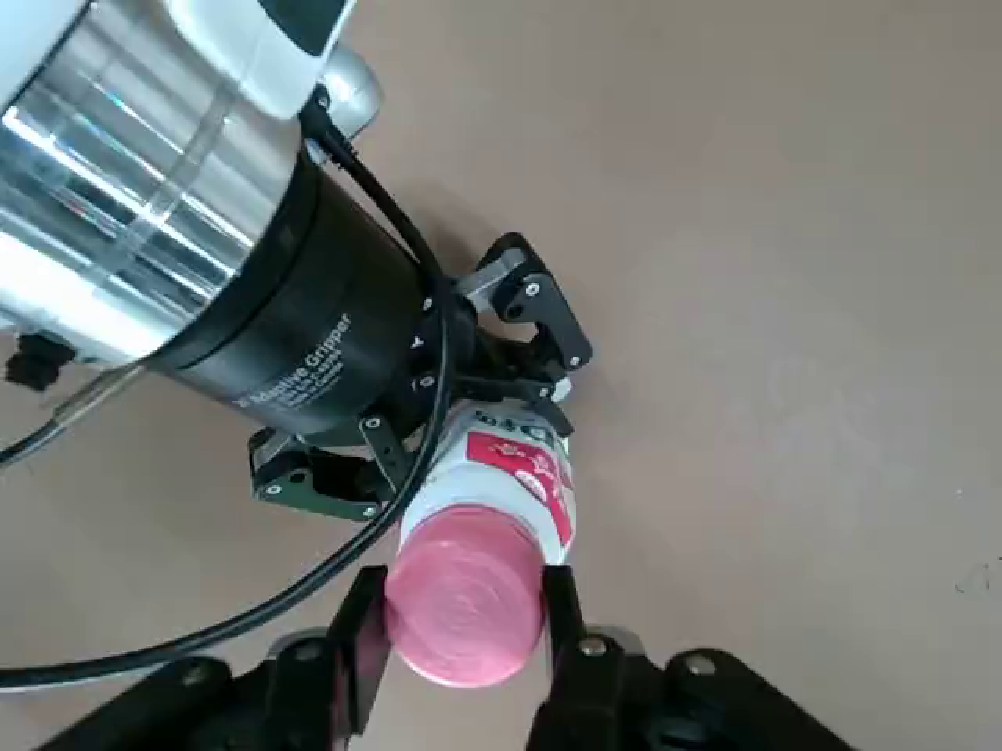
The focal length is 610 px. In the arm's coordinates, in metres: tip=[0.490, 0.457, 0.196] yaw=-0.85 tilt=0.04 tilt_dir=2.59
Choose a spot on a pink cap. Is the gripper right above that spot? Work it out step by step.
Pink cap: at (462, 593)
Spot straight below the gripper: (469, 590)
Error right in the image ≈ 0.000 m
Error up in the image ≈ 0.007 m
Image right, in the arm's axes = (cos(yaw), sin(yaw)) = (cos(-0.85), sin(-0.85)) = (0.660, -0.751)
Image up, in the arm's axes = (-sin(yaw), cos(yaw)) = (0.751, 0.660)
Move = error right × image right + error up × image up = 0.000 × (0.660, -0.751) + 0.007 × (0.751, 0.660) = (0.005, 0.005) m
New position = tip + move = (0.490, 0.457) + (0.005, 0.005) = (0.495, 0.462) m
Distance to move = √(0.005² + 0.005²) = 0.007 m
Lined up (within 0.02 m)? 0.007 < 0.02, so yes
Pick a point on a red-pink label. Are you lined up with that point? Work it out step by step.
Red-pink label: at (519, 463)
Spot straight below the gripper: (469, 590)
Error right in the image ≈ 0.012 m
Error up in the image ≈ 0.023 m
Image right, in the arm's axes = (cos(yaw), sin(yaw)) = (cos(-0.85), sin(-0.85)) = (0.660, -0.751)
Image up, in the arm's axes = (-sin(yaw), cos(yaw)) = (0.751, 0.660)
Move = error right × image right + error up × image up = 0.012 × (0.660, -0.751) + 0.023 × (0.751, 0.660) = (0.025, 0.006) m
New position = tip + move = (0.490, 0.457) + (0.025, 0.006) = (0.515, 0.463) m
Distance to move = √(0.025² + 0.006²) = 0.026 m
Lined up (within 0.02 m)? 0.026 ≥ 0.02, so no
